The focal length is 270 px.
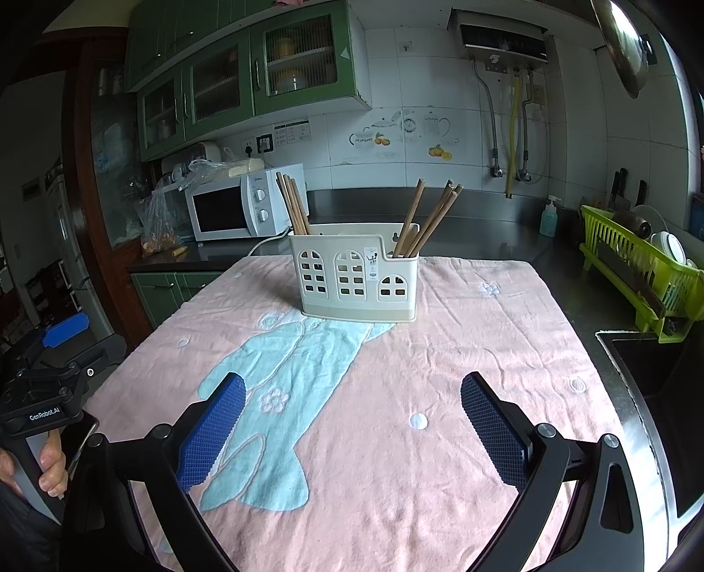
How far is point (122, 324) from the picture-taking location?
1001 mm

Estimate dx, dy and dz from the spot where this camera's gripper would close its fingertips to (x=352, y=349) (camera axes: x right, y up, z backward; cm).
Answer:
(0.0, -3.4, -25.0)

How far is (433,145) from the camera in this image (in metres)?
0.953

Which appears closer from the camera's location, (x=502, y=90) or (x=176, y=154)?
(x=502, y=90)

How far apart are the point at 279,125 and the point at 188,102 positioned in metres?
0.446

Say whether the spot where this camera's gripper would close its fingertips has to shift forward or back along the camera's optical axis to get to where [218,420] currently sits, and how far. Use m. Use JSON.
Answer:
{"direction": "back", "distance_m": 0.049}

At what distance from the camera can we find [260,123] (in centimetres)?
94.8

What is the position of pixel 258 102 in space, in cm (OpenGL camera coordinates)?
(-32.1, 68.2, -71.7)

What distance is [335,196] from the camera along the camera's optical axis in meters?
1.148

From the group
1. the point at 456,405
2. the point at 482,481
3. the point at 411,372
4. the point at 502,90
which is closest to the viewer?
the point at 482,481

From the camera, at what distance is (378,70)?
81.8cm

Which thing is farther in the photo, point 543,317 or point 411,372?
point 543,317

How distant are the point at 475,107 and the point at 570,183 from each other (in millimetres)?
487

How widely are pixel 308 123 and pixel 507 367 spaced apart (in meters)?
1.181

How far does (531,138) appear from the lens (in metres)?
0.790

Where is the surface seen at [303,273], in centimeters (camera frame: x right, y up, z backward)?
(-7.6, 4.2, -42.3)

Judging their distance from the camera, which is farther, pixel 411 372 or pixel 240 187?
pixel 240 187

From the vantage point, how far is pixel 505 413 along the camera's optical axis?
71mm

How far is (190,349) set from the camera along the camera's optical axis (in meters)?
0.393

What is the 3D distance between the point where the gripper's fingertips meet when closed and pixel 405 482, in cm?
16.2

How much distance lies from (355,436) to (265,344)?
209 mm

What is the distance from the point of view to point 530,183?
0.889m

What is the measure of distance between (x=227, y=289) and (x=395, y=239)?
0.398 m

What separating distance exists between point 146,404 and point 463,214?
1.206m

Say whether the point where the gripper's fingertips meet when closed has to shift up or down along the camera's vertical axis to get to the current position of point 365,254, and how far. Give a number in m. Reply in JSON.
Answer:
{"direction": "up", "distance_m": 0.099}

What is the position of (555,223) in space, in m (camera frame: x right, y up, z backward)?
(0.781, 0.291, -0.792)

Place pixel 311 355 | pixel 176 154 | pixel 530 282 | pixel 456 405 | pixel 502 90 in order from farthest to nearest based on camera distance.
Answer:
pixel 176 154, pixel 502 90, pixel 530 282, pixel 311 355, pixel 456 405
